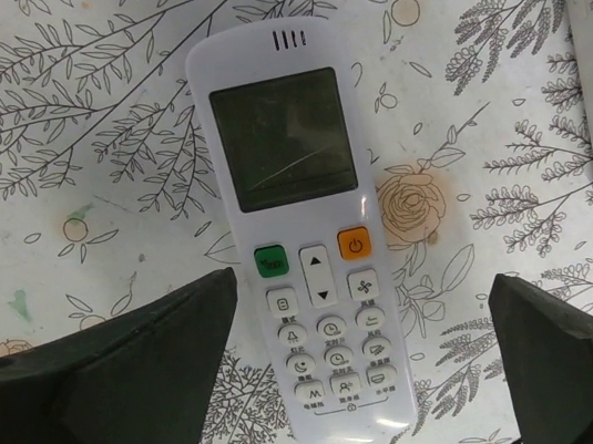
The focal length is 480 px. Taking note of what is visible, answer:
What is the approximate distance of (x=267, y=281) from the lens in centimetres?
15.4

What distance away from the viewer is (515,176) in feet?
0.527

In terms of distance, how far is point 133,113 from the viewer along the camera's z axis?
0.535 ft

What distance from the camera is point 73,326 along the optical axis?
185mm

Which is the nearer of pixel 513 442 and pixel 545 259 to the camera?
pixel 545 259

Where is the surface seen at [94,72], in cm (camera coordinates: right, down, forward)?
(-6.2, -4.7, 16.0)

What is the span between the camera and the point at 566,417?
9.1 centimetres

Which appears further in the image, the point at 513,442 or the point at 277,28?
the point at 513,442

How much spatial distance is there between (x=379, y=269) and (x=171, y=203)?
0.245 feet

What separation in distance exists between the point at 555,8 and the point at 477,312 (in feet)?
0.365

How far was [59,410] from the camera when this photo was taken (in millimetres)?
76

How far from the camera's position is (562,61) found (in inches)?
5.88

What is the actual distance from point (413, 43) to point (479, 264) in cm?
8.2

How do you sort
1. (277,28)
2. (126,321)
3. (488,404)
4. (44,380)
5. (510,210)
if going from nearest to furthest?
1. (44,380)
2. (126,321)
3. (277,28)
4. (510,210)
5. (488,404)

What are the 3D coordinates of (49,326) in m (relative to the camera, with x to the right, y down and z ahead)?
(-0.088, 0.038, 0.186)

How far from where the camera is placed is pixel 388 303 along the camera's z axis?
15.4cm

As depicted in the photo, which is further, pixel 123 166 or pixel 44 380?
pixel 123 166

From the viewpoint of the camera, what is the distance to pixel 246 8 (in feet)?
0.499

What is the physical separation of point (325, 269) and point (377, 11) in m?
0.084

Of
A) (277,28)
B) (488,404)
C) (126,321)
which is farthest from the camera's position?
(488,404)

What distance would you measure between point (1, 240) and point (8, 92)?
5.0 cm

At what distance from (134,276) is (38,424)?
4.30 inches

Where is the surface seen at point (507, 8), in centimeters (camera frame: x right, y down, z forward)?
(6.8, -7.0, 14.6)
